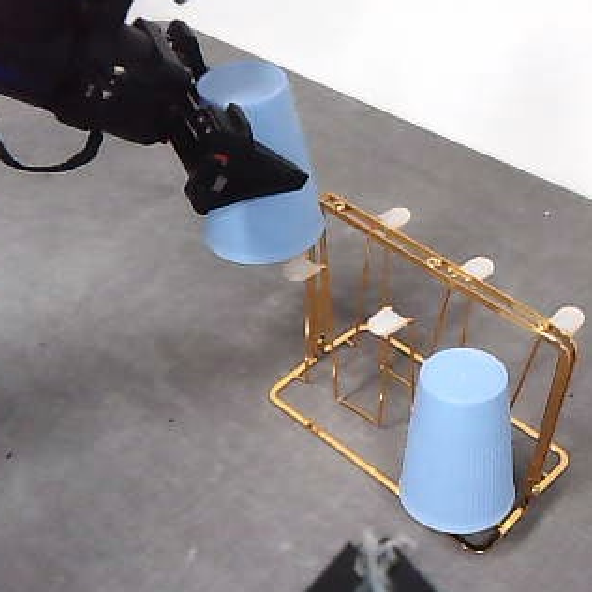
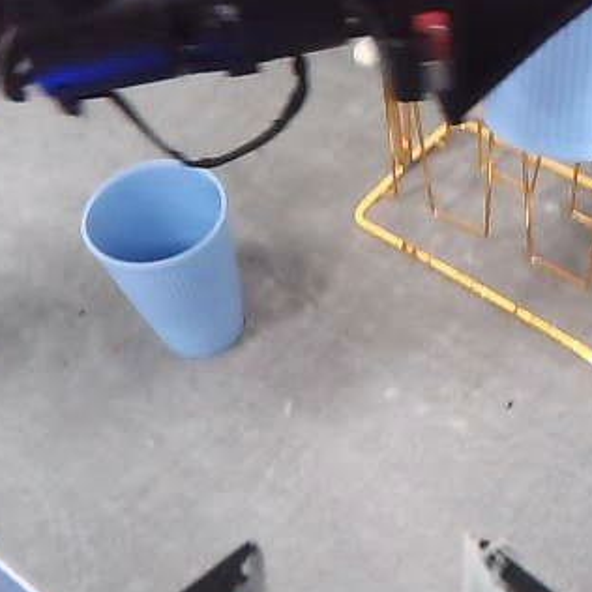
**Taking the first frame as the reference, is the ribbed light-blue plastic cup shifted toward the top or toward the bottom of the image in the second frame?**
Toward the top

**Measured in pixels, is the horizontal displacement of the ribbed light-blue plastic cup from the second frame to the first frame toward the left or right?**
Right

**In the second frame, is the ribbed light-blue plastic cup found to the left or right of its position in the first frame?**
Left

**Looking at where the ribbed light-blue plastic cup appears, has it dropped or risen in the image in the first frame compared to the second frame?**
Dropped

